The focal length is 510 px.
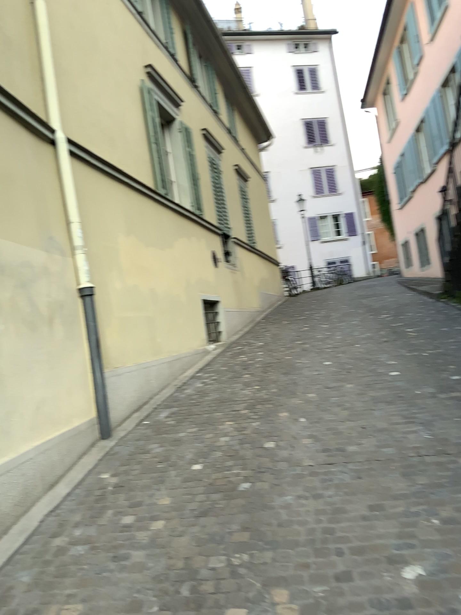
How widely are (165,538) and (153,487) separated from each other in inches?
27.5

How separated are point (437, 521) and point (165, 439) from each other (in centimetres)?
243

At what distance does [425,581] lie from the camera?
218 centimetres

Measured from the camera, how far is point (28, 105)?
175 inches

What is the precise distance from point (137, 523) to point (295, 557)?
3.32 feet

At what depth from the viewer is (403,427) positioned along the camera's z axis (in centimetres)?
398

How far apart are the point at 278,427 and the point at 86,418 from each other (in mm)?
1672

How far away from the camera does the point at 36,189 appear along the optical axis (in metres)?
4.25

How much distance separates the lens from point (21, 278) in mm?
3748

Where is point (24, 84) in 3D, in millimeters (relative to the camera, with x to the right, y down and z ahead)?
(-1804, -1927, 4445)

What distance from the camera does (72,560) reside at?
2.71 m

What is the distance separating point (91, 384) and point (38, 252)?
1342 mm

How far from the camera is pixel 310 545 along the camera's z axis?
2555mm

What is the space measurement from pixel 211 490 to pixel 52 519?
1008 mm

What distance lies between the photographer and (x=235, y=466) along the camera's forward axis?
3.66 meters

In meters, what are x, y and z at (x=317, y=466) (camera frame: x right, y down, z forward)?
(0.58, 1.09, 3.49)

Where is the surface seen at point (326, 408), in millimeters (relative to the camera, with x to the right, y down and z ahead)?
(875, 944, 4699)

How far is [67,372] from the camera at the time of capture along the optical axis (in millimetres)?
4258
